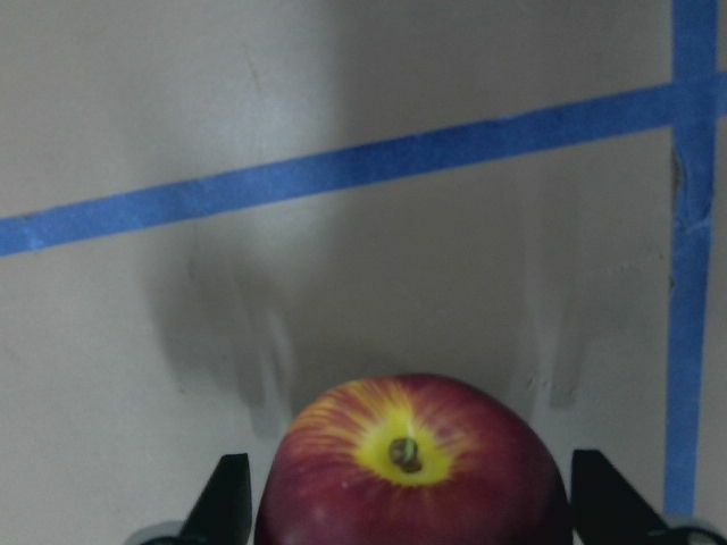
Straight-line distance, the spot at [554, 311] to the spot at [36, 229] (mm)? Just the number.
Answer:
142
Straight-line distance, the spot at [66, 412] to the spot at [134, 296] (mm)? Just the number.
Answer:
49
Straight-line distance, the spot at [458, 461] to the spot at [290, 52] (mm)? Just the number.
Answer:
100
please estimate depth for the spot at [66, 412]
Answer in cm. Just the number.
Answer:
16
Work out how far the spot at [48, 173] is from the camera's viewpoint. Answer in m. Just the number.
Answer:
0.13
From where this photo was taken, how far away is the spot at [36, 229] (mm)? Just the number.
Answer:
139
